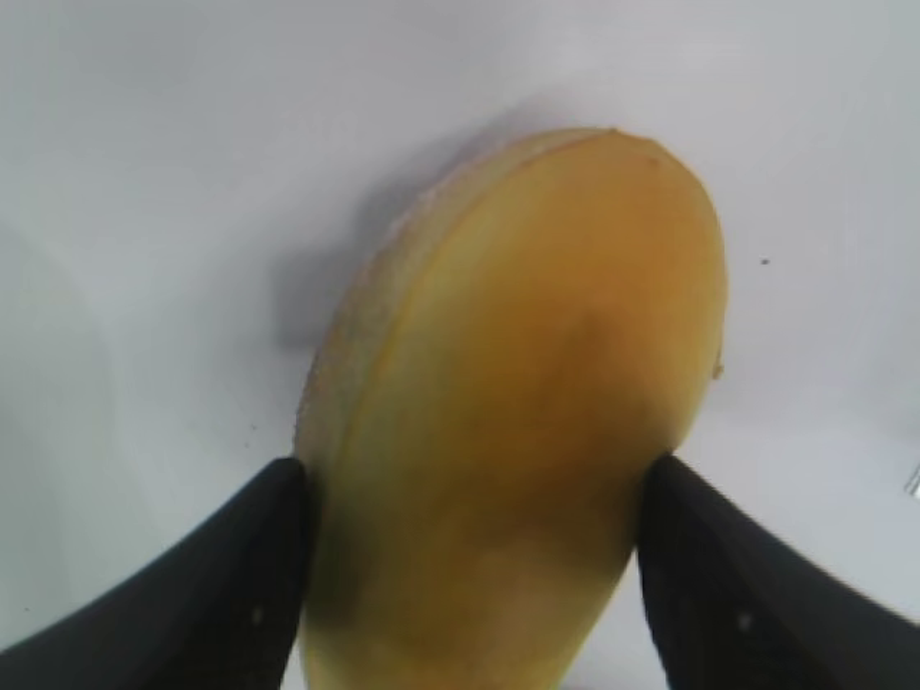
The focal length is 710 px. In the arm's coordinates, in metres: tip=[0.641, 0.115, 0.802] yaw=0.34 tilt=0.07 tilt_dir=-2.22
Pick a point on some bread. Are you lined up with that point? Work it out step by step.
Bread: at (534, 388)
Spot straight below the gripper: (474, 508)
Gap right in the picture ≈ 0.008 m
Gap up in the picture ≈ 0.029 m
Picture right, in the arm's axes = (cos(yaw), sin(yaw)) = (cos(0.34), sin(0.34)) = (0.943, 0.333)
Picture up, in the arm's axes = (-sin(yaw), cos(yaw)) = (-0.333, 0.943)
Move = gap right × picture right + gap up × picture up = 0.008 × (0.943, 0.333) + 0.029 × (-0.333, 0.943) = (-0.002, 0.030) m
Target = tip + move = (0.641, 0.115) + (-0.002, 0.030) = (0.639, 0.145) m
Length of the move = √((-0.002)² + 0.030²) = 0.030 m
Lined up (within 0.02 m)? 0.030 ≥ 0.02, so no
